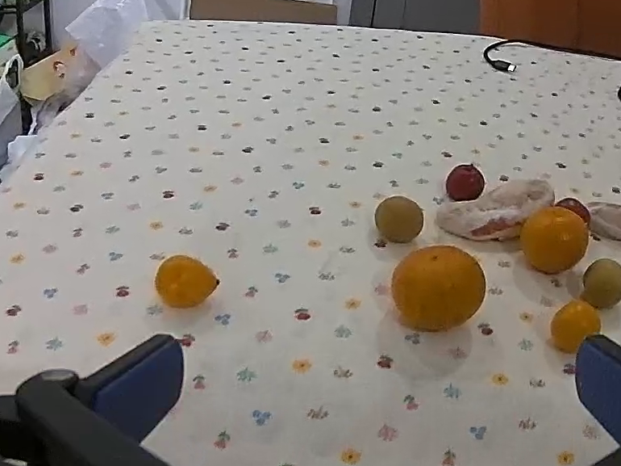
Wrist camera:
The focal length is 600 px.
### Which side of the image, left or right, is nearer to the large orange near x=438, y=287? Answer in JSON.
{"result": "right"}

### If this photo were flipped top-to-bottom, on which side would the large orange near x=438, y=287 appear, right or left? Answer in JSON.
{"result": "right"}

